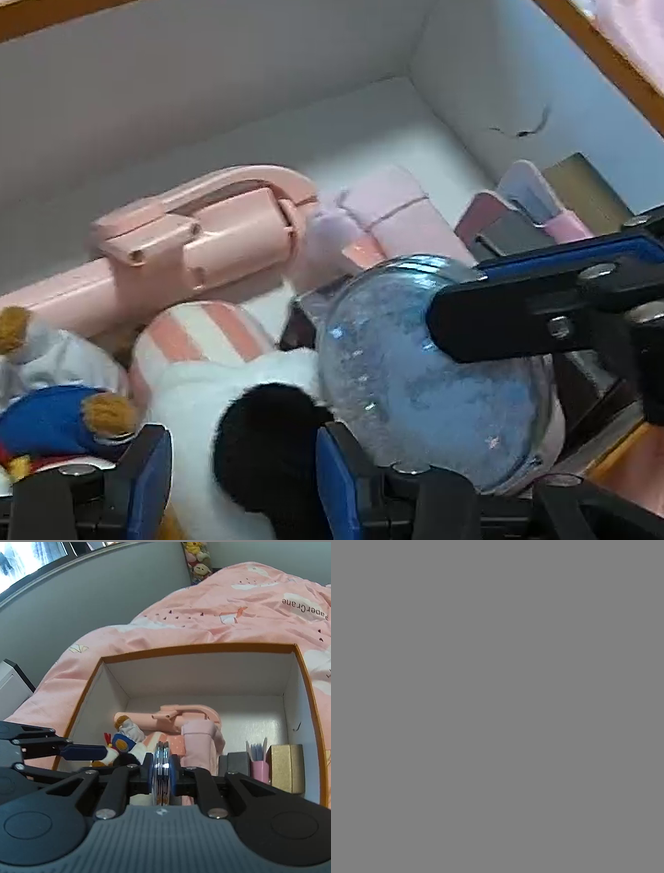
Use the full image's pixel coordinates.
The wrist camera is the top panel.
**Which is further off, the thin glitter disc @ (415, 370) or point (262, 139)?**
I'd go with point (262, 139).

**Which has the larger depth value, point (26, 361) or the plush toy @ (245, 454)?**
Point (26, 361), by depth.

**camera distance: point (232, 521) less than point (472, 515)? Yes or no?**
No.

